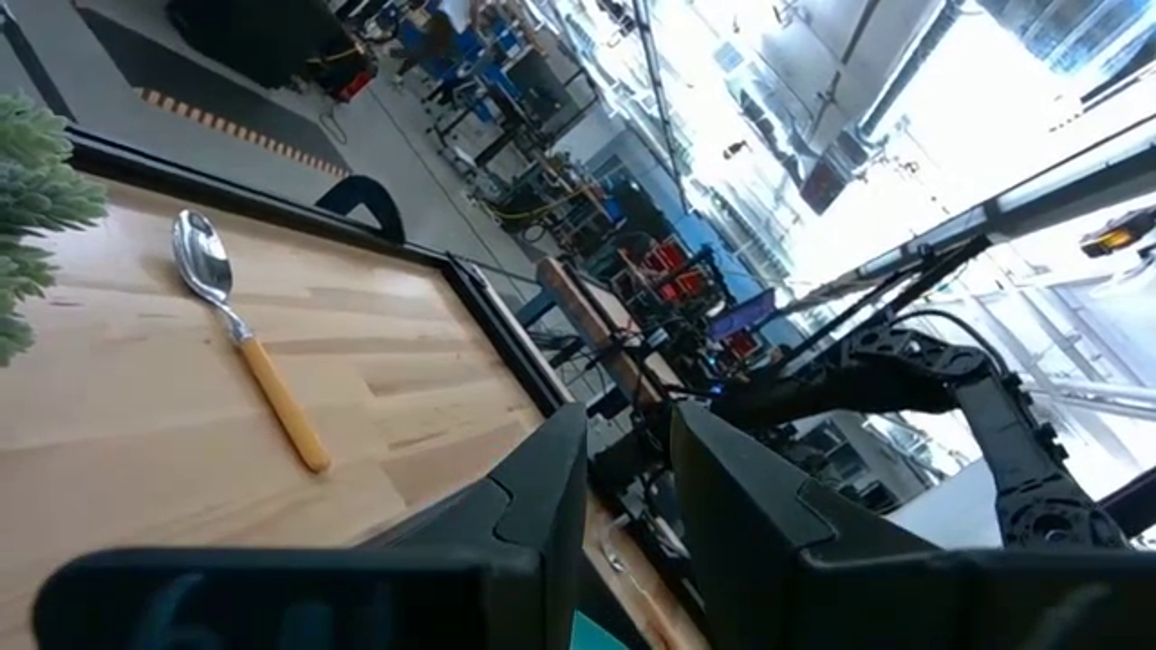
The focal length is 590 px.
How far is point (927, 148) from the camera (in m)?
3.643
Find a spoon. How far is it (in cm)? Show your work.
Location: (199, 250)
Edge pixels: (179, 215), (305, 465)
Span in the image = sqrt((305 - 179)**2 + (465 - 215)**2) = 280 px
Physical span ~ 18.5 cm
Distance = focal length * physical span / span in the image = 590 * 18.5 / 280 = 39.0 cm
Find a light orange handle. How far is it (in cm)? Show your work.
Location: (291, 414)
Edge pixels: (247, 340), (323, 470)
Span in the image = sqrt((323 - 247)**2 + (470 - 340)**2) = 151 px
Physical span ~ 9.8 cm
Distance = focal length * physical span / span in the image = 590 * 9.8 / 151 = 38.3 cm
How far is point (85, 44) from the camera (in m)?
2.150
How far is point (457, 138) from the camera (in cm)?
558.2
